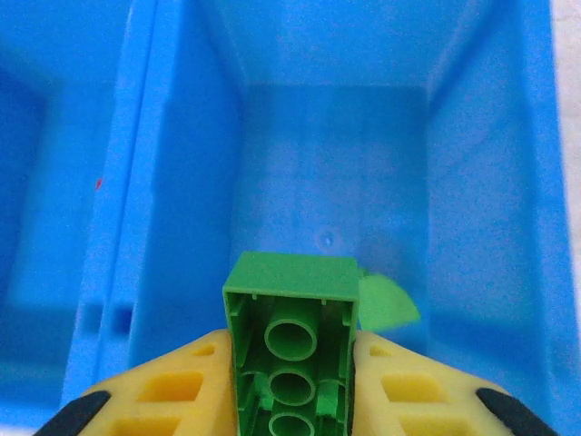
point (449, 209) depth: 0.192 m.
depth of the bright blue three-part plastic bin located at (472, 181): 0.168 m.
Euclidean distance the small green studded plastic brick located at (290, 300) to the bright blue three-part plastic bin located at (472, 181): 0.126 m.
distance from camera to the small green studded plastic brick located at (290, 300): 0.084 m.
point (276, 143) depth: 0.242 m.
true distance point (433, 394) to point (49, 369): 0.250 m.
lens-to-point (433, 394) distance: 0.067 m.
